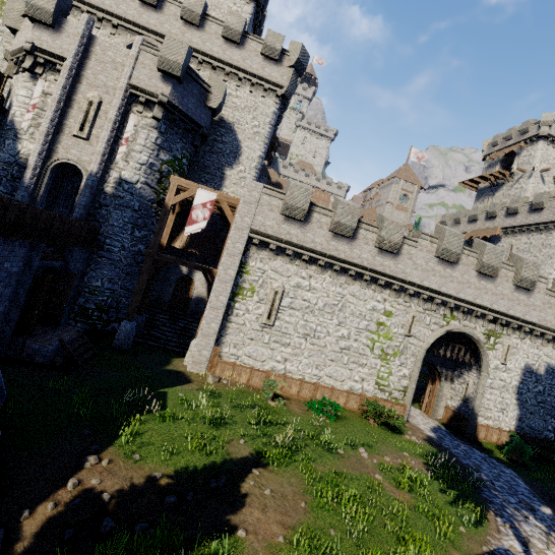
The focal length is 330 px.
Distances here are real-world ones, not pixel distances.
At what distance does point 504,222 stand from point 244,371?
1477 inches

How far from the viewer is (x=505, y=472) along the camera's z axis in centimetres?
1727

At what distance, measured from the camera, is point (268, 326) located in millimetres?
18720

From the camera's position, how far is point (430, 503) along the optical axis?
1196 cm

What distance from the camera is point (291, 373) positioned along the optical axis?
19068mm

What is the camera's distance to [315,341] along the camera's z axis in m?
19.3

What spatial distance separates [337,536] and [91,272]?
1722cm

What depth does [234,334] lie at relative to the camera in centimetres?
1837

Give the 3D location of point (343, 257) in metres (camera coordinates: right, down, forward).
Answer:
(3.84, -1.18, 18.81)

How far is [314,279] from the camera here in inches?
752

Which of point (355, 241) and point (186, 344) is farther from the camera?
point (186, 344)

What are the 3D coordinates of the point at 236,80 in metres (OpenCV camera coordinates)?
(-3.04, -14.70, 23.71)

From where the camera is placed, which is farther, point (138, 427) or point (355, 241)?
point (355, 241)

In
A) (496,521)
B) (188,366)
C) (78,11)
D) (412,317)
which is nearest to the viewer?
(496,521)

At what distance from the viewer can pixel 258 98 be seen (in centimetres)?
2407

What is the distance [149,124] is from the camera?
1902cm

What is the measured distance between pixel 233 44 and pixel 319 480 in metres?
27.2

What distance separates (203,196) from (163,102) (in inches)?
243

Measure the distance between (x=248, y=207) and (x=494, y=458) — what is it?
19933 mm

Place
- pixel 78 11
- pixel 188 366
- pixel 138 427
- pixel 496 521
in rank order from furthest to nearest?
1. pixel 78 11
2. pixel 188 366
3. pixel 496 521
4. pixel 138 427

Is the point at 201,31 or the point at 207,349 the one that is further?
the point at 201,31

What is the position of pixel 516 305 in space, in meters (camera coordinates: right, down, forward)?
(15.77, 1.81, 21.18)

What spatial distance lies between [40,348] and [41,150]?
36.4 ft
